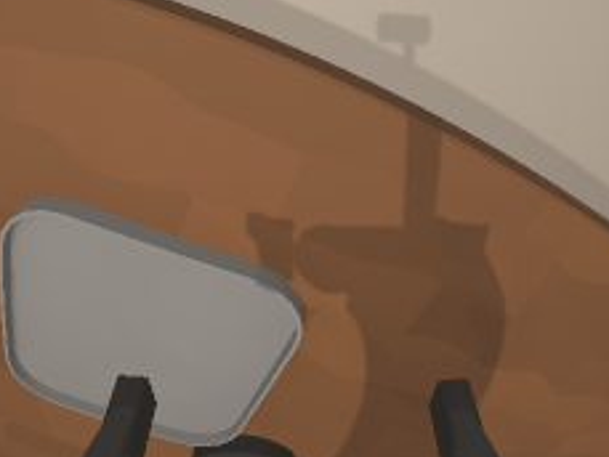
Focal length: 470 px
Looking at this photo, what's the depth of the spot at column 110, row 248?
The depth of the spot at column 110, row 248 is 0.234m.
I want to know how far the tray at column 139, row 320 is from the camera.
Measured from the camera, the tray at column 139, row 320 is 0.265m away.
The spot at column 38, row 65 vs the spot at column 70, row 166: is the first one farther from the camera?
nope
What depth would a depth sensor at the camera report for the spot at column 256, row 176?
The spot at column 256, row 176 appears at a camera distance of 0.215m.
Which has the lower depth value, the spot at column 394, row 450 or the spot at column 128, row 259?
Comparing the spot at column 394, row 450 and the spot at column 128, row 259, the smaller distance from the camera belongs to the spot at column 128, row 259.
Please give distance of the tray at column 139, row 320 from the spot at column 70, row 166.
The distance separating the tray at column 139, row 320 and the spot at column 70, row 166 is roughly 0.104m.
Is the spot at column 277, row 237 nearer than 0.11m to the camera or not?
nope
